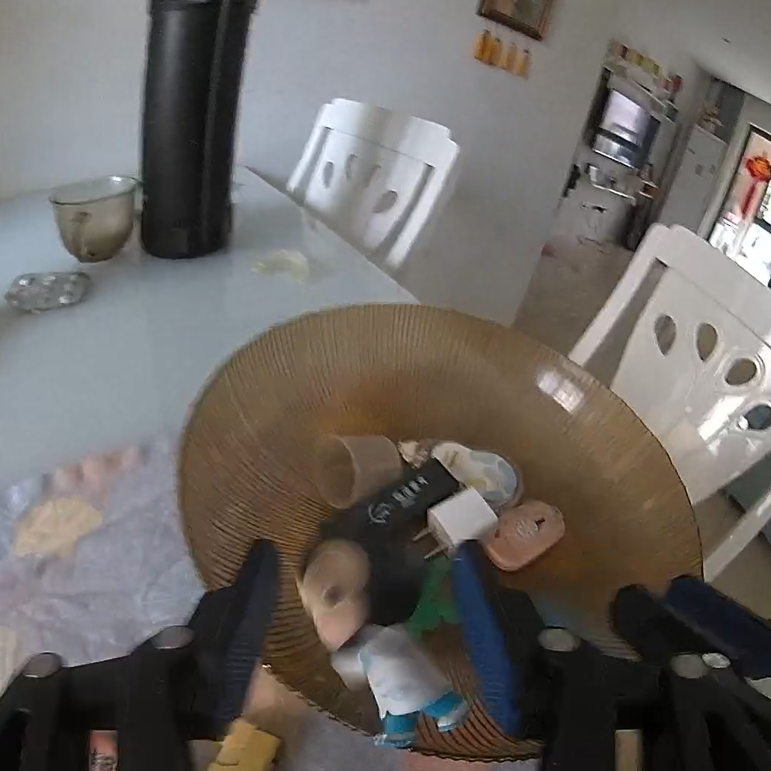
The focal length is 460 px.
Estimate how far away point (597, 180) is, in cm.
316.3
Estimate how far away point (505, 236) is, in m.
1.347
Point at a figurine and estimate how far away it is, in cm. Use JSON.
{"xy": [367, 621], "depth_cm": 9.8}
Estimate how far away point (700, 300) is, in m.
0.461
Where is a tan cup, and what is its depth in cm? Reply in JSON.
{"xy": [353, 464], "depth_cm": 23.8}
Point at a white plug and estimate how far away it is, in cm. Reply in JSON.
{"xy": [460, 517], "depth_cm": 22.4}
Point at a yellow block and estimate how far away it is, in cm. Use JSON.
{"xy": [239, 764], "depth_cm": 14.5}
